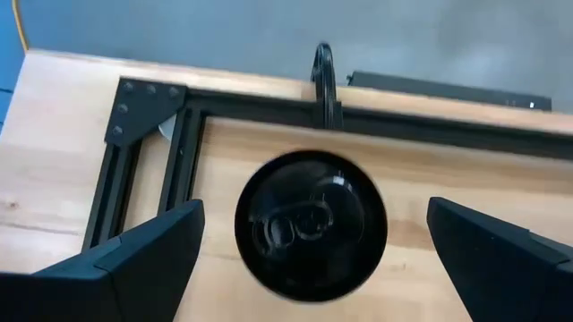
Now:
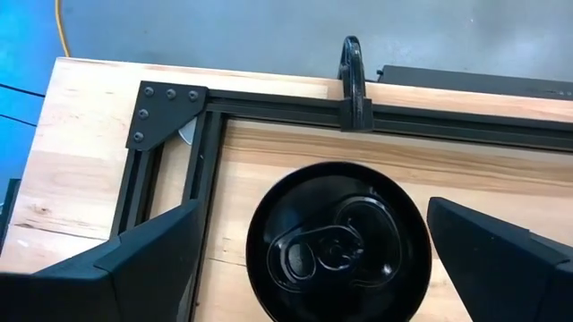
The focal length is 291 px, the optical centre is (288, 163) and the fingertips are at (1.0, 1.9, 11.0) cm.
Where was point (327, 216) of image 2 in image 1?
[304, 195]
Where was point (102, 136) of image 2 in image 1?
[78, 130]
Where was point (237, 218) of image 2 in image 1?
[216, 211]
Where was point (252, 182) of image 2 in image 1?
[229, 177]
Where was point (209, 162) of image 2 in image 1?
[189, 157]
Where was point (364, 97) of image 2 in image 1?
[335, 100]
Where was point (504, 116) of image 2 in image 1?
[461, 121]
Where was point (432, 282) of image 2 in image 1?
[393, 264]
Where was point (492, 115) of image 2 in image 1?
[451, 120]
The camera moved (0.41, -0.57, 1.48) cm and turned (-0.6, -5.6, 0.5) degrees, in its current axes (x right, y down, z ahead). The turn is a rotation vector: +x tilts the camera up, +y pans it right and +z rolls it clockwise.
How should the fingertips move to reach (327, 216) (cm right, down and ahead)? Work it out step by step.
Same point in image 1: (304, 195)
Lens distortion: small
With the camera's turn undone = (304, 195) rotated by (0.6, 5.6, -0.5) degrees = (333, 192)
Shift in y = 192 − 216 = -24 px
Pixels from centre = 192 − 163 = 29 px
Depth = (focal length × move down − pixels from centre × move ahead) ÷ shift = (291 × (-0.57) − 29 × 1.48) ÷ (-24) = (-165.87 − 42.92) ÷ (-24) = -208.79 ÷ (-24) = 8.7 cm
Right of the camera = (x − centre x) × depth ÷ focal length = (327 − 288) × 8.7 ÷ 291 = 1.2 cm
Down from the camera = (y − centre y) × depth ÷ focal length = (216 − 163) × 8.7 ÷ 291 = 1.6 cm
Offset = (right, down, depth) − fingertips = (1.2, 1.6, 8.7) − (1.0, 1.9, 11.0) = (0.2, -0.3, -2.3) cm
Between the fingers? maybe
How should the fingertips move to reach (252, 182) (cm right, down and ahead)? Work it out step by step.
Same point in image 1: (229, 177)
Lens distortion: small
With the camera's turn undone = (229, 177) rotated by (0.6, 5.6, -0.5) degrees = (258, 174)
Shift in y = 174 − 182 = -8 px, too small to triangulate
Estimated depth ≈ 23.7 cm
Right of the camera = (x − centre x) × depth ÷ focal length = (252 − 288) × 23.7 ÷ 291 = -2.9 cm
Down from the camera = (y − centre y) × depth ÷ focal length = (182 − 163) × 23.7 ÷ 291 = 1.5 cm
Offset = (right, down, depth) − fingertips = (-2.9, 1.5, 23.7) − (1.0, 1.9, 11.0) = (-3.9, -0.4, 12.7) cm
Between the fingers? no
